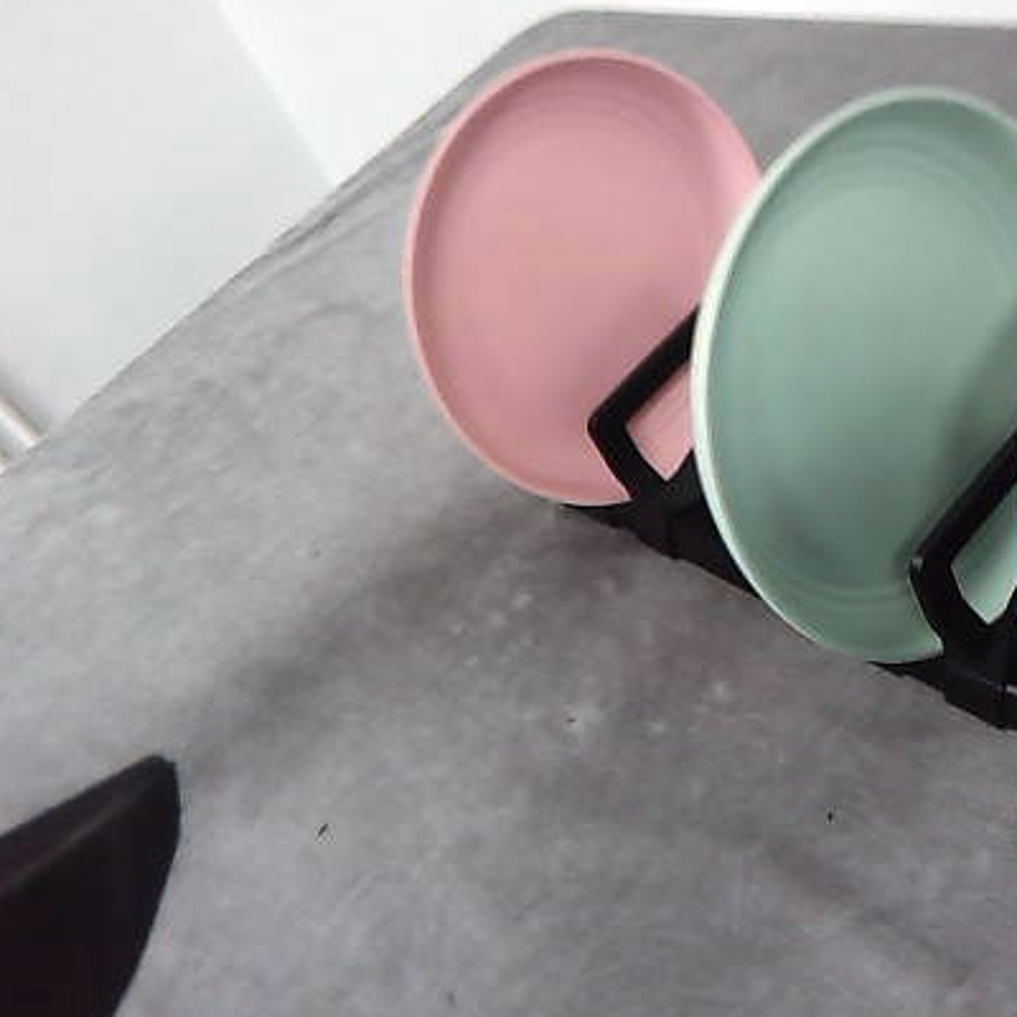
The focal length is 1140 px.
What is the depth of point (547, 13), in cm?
107.0
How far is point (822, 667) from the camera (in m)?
0.469
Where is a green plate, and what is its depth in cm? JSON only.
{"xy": [903, 265], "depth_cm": 41.9}
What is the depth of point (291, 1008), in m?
0.458
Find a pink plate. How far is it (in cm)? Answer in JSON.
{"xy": [583, 194], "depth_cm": 53.1}
